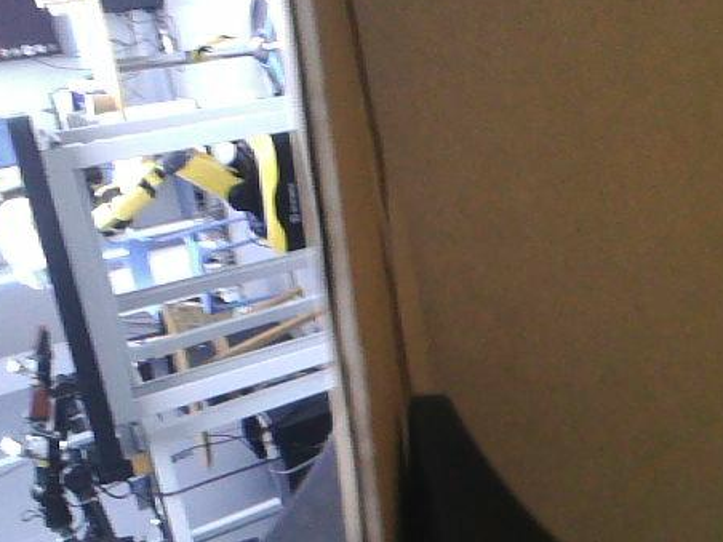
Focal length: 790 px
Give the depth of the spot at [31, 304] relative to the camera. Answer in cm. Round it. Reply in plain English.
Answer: The spot at [31, 304] has a depth from the camera of 573 centimetres.
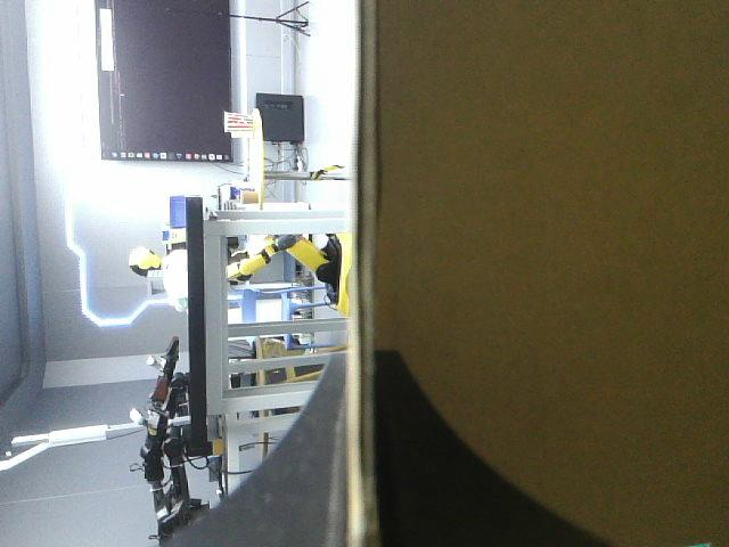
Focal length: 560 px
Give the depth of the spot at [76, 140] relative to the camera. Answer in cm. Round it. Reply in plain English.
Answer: The spot at [76, 140] has a depth from the camera of 537 centimetres.
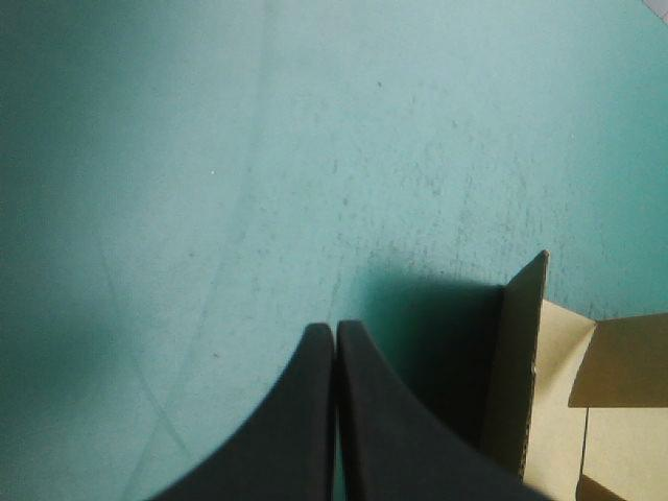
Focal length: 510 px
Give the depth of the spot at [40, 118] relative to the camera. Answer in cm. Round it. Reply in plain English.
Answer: The spot at [40, 118] has a depth from the camera of 23 centimetres.
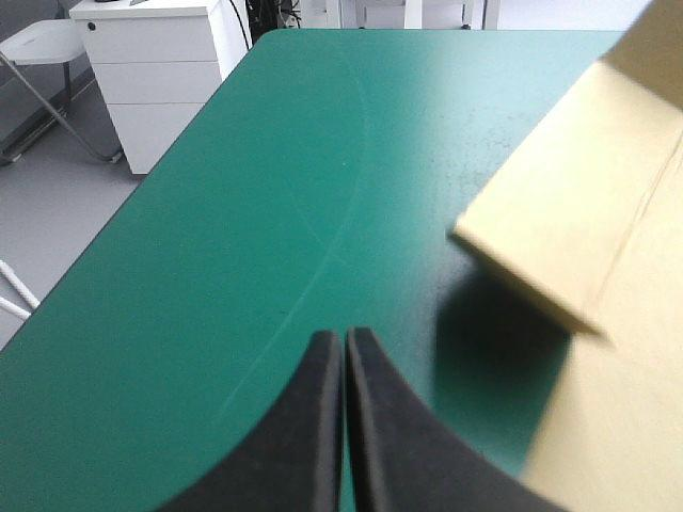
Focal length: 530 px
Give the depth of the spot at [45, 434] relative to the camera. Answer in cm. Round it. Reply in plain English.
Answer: The spot at [45, 434] has a depth from the camera of 30 centimetres.
